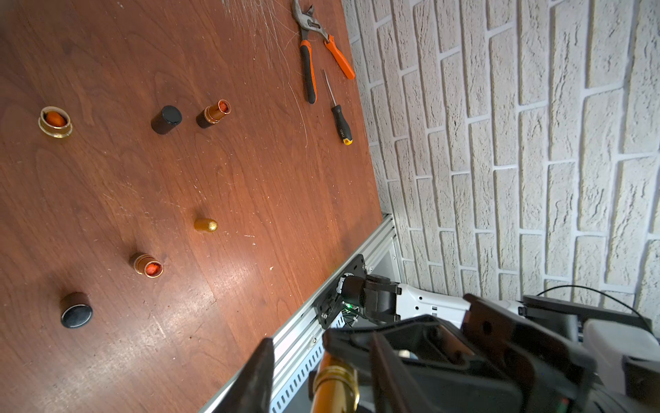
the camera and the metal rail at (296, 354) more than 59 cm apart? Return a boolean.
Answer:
False
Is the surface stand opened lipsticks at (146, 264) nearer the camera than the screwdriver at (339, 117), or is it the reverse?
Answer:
The surface stand opened lipsticks
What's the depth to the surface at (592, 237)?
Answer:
Roughly 48.5 cm
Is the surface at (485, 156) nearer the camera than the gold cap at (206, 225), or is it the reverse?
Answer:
The gold cap at (206, 225)
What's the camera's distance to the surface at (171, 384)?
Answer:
Roughly 29.8 cm
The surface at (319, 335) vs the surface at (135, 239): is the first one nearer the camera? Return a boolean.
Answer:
False
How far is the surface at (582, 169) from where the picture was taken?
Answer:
Roughly 45.6 cm
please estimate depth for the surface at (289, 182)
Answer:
Roughly 44.4 cm
